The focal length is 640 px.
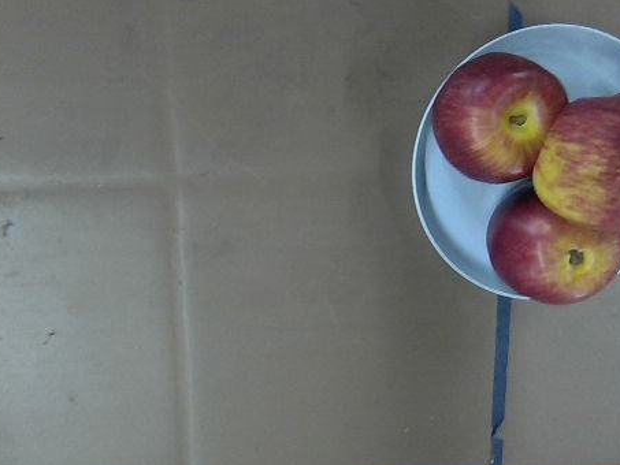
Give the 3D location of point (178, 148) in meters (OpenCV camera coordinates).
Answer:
(-0.090, -0.058, 0.433)

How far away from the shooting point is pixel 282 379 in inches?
18.28

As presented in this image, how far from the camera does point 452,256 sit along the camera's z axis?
44.7 cm

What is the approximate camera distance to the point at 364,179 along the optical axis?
0.449 meters

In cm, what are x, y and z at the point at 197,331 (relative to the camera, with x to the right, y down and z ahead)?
(-8.1, 7.2, 45.3)

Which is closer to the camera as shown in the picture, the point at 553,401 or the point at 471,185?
the point at 471,185

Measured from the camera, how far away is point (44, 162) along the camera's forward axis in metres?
0.426

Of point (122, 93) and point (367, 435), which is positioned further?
point (367, 435)

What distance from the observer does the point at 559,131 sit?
36.1 centimetres

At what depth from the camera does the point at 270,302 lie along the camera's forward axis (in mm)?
455

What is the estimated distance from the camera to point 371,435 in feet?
1.568

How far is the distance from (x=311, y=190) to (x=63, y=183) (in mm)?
171

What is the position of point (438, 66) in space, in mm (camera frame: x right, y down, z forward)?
(86, -112, 443)

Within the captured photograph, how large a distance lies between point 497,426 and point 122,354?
28.6 centimetres

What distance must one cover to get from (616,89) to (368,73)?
0.170m

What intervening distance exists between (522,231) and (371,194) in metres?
0.103

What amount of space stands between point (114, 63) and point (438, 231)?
0.249 m

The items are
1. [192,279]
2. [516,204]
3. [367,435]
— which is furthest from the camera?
[367,435]

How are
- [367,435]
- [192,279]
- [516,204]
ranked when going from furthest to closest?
[367,435]
[192,279]
[516,204]

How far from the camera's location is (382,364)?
1.543ft

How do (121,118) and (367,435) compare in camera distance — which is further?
(367,435)

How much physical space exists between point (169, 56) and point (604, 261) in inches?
12.03

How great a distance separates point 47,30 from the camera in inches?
16.30
